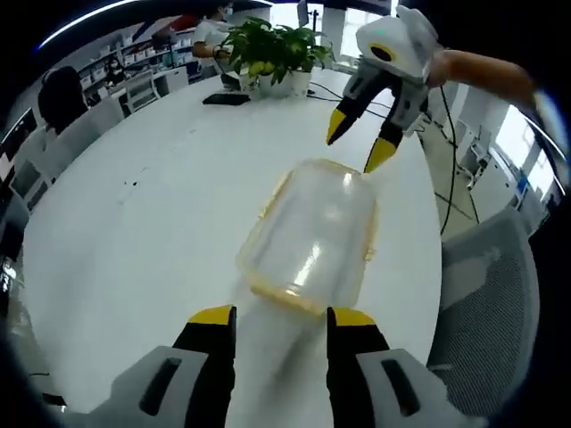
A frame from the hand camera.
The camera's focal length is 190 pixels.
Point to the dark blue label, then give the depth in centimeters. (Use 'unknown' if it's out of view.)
unknown
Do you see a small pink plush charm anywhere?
Nope
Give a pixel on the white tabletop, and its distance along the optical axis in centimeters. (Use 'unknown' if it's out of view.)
<161, 204>, 27 cm
